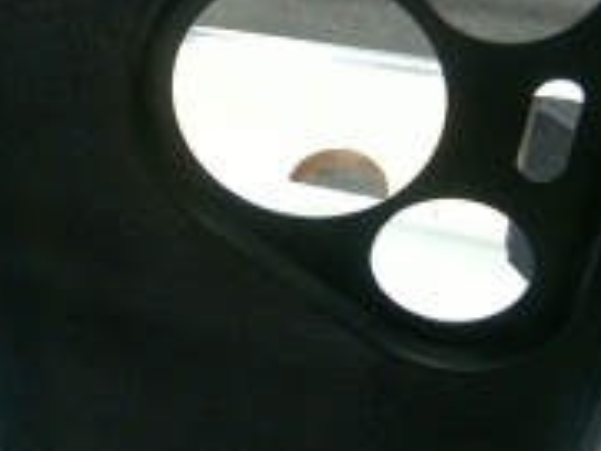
[request] What's the depth of the phone case @ (230, 257) in this frame?
[reply] Maybe 80mm.
[request] Depth of point (121, 130) from the viewer?
[reply] The depth is 73mm.
[request] What is the distance between the camera and point (91, 346)?
[reply] Somewhere near 86mm.
[request] When you look at this photo, can you tell me which of the two, point (509, 121) or point (410, 107), is positioned farther away from the camera that took it?
[reply] I think point (410, 107).
[request] Between point (11, 101) and point (526, 426), which is further from where the shot was taken?
[reply] My answer is point (526, 426).
[request] Measure how far the phone case @ (230, 257) and point (91, 346) are from each other.
[reply] The distance is about 22mm.
[request] How far away from the viewer does point (81, 114) sit?
[reply] Estimated at 72mm.
